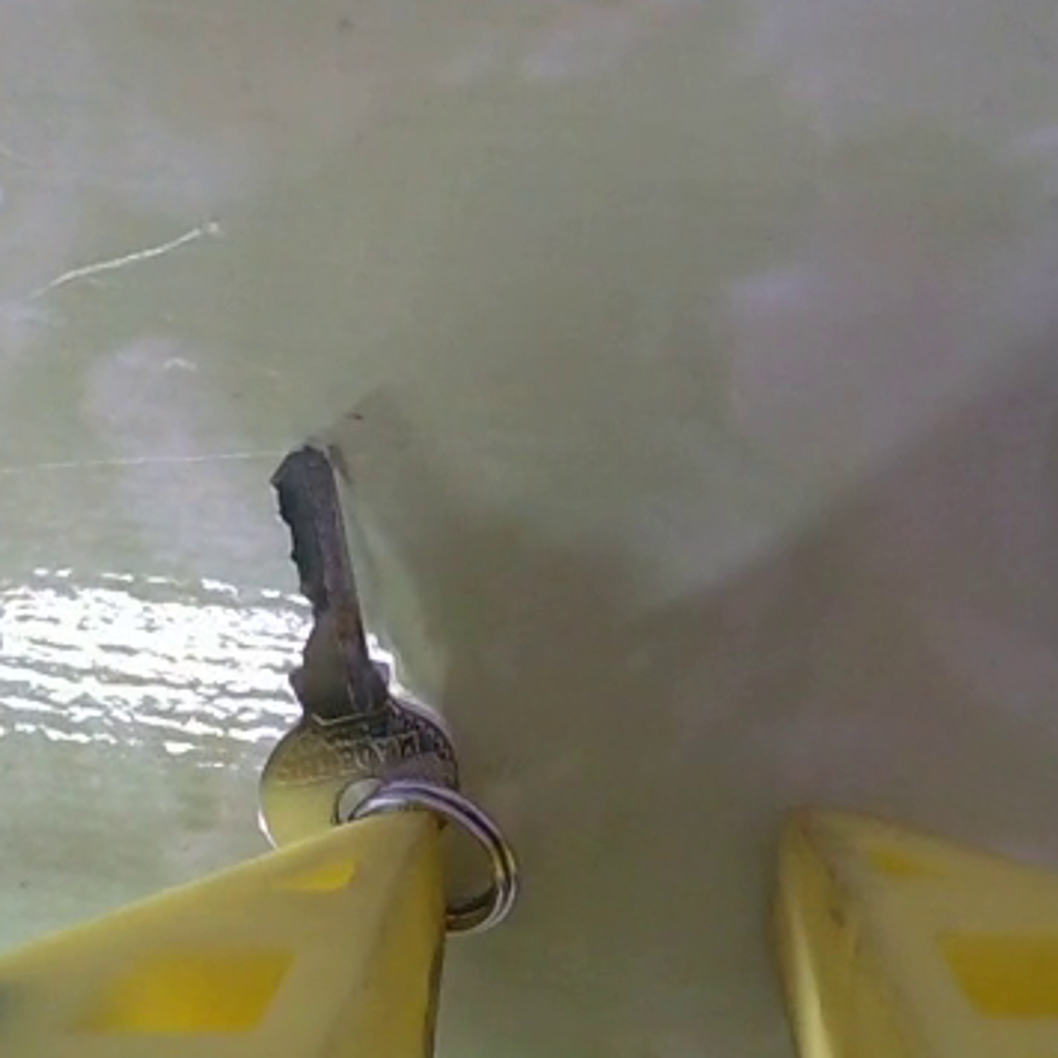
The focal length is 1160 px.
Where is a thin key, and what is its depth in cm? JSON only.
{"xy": [334, 682], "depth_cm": 9.5}
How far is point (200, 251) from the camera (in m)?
0.09
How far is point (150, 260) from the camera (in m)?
0.09
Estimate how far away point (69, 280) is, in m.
0.09
